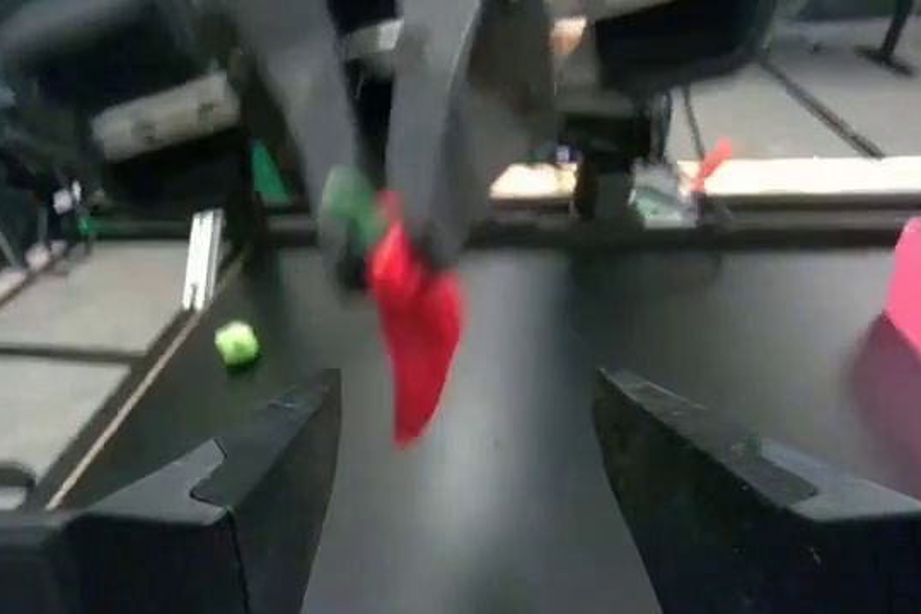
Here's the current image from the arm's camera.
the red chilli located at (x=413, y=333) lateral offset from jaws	left by 0.5 inches
